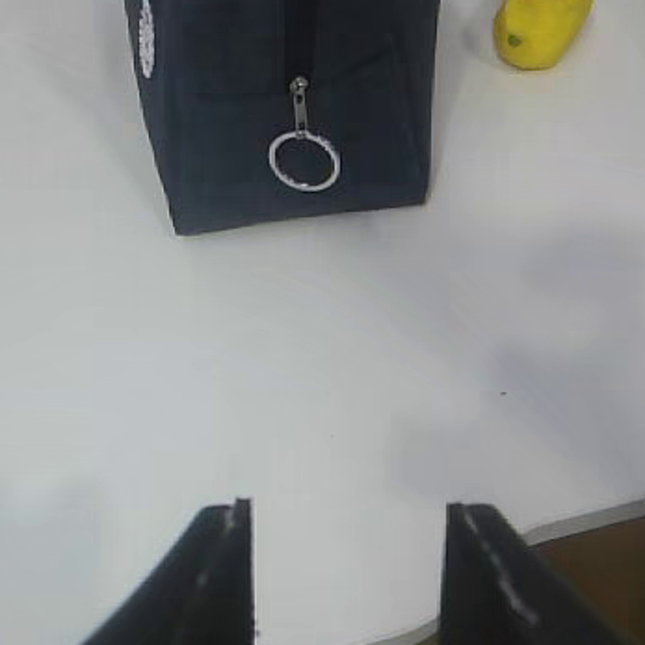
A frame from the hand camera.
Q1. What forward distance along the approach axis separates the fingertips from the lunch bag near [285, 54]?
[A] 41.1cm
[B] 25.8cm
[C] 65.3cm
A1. B

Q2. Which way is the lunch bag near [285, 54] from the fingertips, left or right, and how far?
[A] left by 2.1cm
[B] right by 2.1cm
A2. A

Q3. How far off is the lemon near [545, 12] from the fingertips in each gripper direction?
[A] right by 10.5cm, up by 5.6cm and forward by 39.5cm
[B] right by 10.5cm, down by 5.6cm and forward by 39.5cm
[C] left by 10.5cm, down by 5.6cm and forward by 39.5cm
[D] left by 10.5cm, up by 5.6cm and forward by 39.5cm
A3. A

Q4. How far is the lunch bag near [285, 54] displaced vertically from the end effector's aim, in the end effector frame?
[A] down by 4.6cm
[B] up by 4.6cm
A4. B

